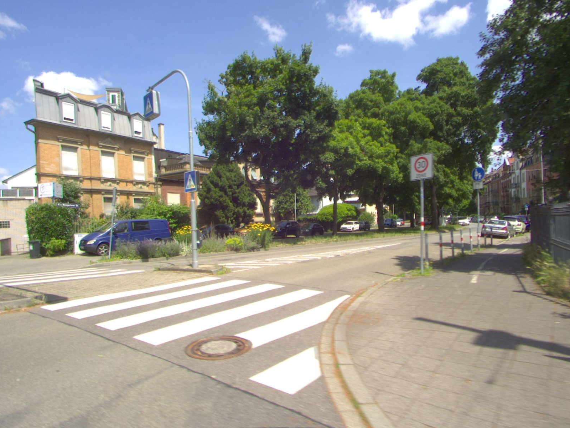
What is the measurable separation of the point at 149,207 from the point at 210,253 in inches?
486

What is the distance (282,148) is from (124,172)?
1313cm

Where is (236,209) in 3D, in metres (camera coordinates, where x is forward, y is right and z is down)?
(31.02, -4.27, -0.39)

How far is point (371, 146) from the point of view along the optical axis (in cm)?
2471

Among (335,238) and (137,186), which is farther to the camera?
(137,186)

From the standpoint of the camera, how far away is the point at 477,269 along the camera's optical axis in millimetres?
9245

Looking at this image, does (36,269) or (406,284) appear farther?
(36,269)

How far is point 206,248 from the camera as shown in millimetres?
17253

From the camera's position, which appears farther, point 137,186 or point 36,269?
point 137,186

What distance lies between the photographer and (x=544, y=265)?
7555 millimetres

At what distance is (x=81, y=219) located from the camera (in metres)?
21.4

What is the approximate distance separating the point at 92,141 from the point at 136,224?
24.3ft

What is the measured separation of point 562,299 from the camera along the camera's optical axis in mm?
5551

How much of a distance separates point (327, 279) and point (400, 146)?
23882 mm

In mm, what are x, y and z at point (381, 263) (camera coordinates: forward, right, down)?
(11949, 3301, 1630)

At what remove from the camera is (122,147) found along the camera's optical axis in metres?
26.4

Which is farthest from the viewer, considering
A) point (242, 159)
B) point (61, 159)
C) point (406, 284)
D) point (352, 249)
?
point (61, 159)

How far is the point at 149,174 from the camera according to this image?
28473 mm

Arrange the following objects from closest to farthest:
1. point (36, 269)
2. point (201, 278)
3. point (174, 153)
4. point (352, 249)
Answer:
1. point (201, 278)
2. point (36, 269)
3. point (352, 249)
4. point (174, 153)

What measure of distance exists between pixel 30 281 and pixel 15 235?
1417 inches

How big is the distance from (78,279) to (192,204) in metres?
22.8

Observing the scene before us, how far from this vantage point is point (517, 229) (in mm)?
27845

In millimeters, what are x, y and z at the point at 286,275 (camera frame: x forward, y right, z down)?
(9484, 44, 1601)
